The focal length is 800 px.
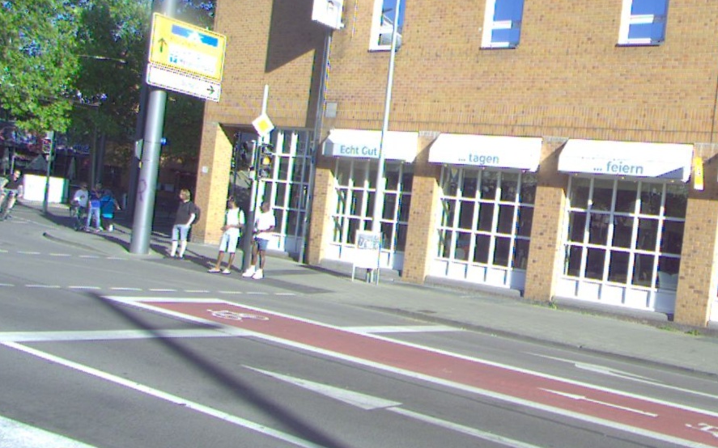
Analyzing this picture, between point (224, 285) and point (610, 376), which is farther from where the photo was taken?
point (224, 285)

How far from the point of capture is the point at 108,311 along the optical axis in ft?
38.0

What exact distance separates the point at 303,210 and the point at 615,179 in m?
10.3

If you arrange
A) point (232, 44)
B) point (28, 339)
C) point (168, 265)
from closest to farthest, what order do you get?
point (28, 339) < point (168, 265) < point (232, 44)

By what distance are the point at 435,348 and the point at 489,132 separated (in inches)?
388

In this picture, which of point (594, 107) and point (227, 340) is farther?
point (594, 107)

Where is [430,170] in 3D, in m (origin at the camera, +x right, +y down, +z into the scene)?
(1.91, -1.38, 21.39)

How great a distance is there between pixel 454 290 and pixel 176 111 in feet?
85.5

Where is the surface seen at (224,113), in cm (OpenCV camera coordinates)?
(-419, -342, 2738)

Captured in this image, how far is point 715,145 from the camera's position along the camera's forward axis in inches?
636

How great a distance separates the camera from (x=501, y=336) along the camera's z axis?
1399cm

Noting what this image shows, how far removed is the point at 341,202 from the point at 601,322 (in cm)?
984

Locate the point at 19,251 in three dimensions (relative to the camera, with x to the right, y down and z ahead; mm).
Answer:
(-7619, 623, 20364)

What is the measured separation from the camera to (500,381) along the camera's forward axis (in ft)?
30.3

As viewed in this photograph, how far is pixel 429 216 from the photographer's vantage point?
2131 centimetres

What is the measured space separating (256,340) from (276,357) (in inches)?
46.3

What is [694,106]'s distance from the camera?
16.6 m

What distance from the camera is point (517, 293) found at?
1933 centimetres

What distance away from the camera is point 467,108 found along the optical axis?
20685mm

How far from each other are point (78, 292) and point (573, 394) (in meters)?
8.11

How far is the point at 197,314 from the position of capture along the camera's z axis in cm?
1226

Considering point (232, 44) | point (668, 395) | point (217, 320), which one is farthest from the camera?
point (232, 44)

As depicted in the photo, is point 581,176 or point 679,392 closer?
point 679,392
